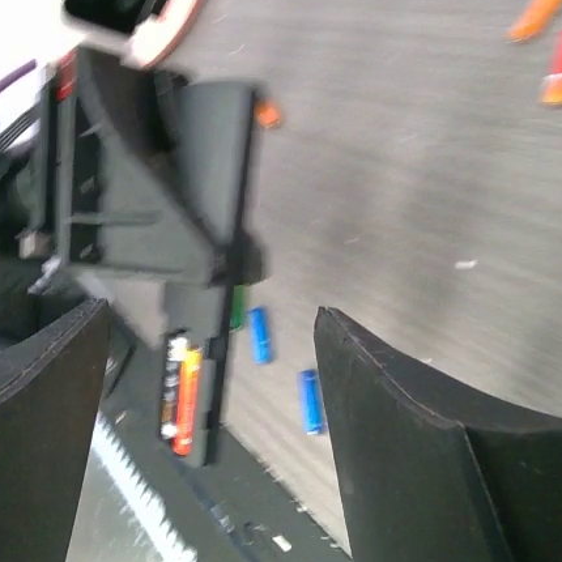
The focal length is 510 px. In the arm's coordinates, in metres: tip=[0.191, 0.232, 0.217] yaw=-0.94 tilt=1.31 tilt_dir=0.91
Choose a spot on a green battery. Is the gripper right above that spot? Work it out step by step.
Green battery: pixel (239, 293)
Where the gripper would land: (473, 367)
Gap right in the picture ≈ -0.022 m
Gap up in the picture ≈ 0.016 m
Picture right, in the arm's axes = (cos(yaw), sin(yaw)) = (cos(-0.94), sin(-0.94)) = (0.590, -0.808)
Picture up, in the arm's axes = (-sin(yaw), cos(yaw)) = (0.808, 0.590)
Move = gap right × picture right + gap up × picture up = -0.022 × (0.590, -0.808) + 0.016 × (0.808, 0.590) = (0.000, 0.027) m
Target = tip + move = (0.191, 0.232) + (0.000, 0.027) = (0.191, 0.259) m
Length of the move = √(0.000² + 0.027²) = 0.027 m
Lined up (within 0.02 m)? 0.027 ≥ 0.02, so no
